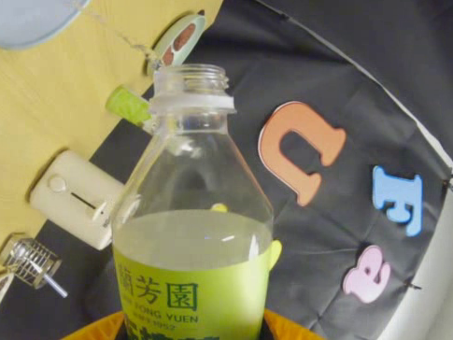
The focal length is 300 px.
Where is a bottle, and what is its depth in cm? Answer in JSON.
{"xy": [191, 218], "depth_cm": 9.2}
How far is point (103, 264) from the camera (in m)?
0.769
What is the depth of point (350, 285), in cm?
96.6
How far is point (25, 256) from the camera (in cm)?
55.6
